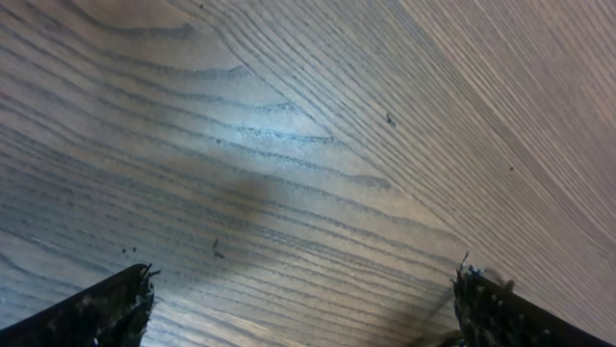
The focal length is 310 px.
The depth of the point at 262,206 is seven inches.
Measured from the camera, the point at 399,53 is eight inches away.
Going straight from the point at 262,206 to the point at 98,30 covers four inches.
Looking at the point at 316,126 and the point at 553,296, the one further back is the point at 553,296.
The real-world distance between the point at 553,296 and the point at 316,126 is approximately twelve inches.
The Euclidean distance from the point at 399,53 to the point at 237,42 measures four inches.
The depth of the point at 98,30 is five inches.
